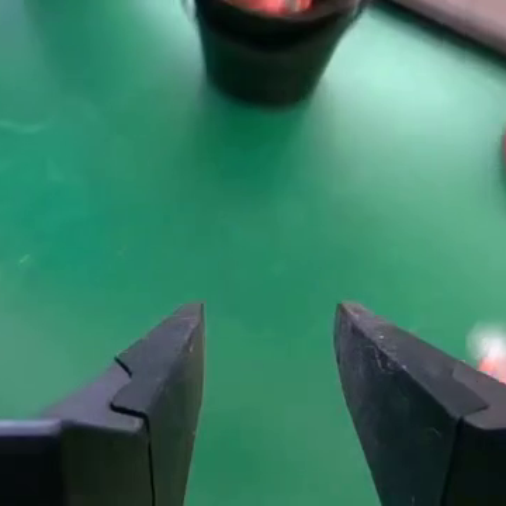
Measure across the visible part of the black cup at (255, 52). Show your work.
Physical span: about 10.5 cm
Edges: (203, 52), (332, 52)
Apparent span = 332 - 203 = 129 px
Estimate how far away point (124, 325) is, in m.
0.33
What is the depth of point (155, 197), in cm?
36.8
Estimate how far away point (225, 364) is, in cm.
31.8
